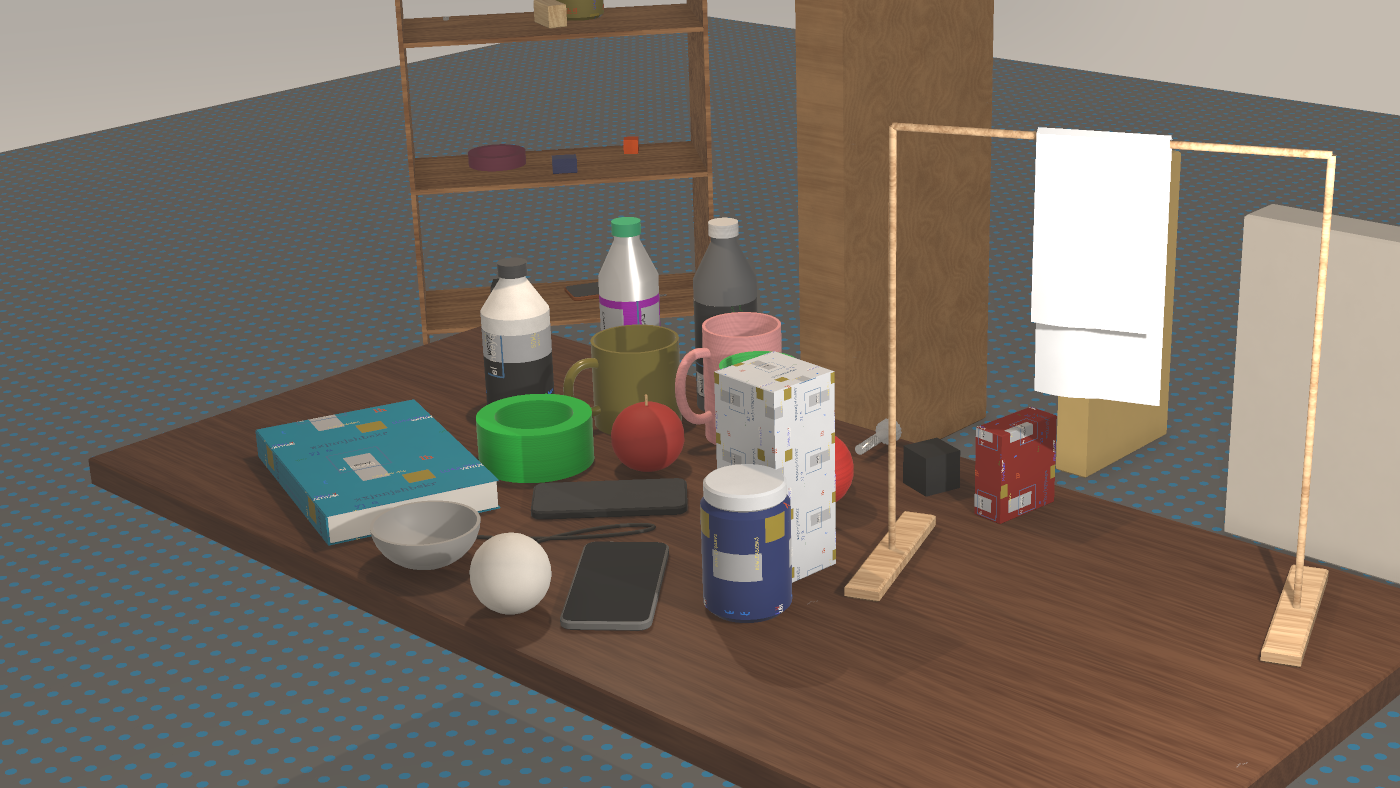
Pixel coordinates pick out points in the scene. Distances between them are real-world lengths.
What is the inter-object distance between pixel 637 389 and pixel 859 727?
0.609 metres

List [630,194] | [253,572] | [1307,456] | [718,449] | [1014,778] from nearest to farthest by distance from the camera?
[1014,778]
[1307,456]
[718,449]
[253,572]
[630,194]

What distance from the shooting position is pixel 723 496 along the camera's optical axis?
1.641 m

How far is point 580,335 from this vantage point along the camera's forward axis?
4.496m

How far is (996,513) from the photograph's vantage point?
1.841 m

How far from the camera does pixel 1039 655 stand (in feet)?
5.291

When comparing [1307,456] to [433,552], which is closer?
[1307,456]

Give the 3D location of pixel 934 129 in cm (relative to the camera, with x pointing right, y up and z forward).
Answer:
(18.4, 20.7, 162.9)

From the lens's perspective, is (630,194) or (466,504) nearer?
(466,504)

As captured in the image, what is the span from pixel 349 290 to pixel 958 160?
1.719 meters

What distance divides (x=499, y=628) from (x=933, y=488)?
0.449 metres

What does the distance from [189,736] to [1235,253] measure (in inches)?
114.70

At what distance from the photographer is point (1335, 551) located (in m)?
3.315

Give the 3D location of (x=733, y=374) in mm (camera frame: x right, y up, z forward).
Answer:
(28, 16, 1713)

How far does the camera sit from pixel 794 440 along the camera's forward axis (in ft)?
5.586

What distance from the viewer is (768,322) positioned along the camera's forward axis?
2044mm

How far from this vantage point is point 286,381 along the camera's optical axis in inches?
168.58
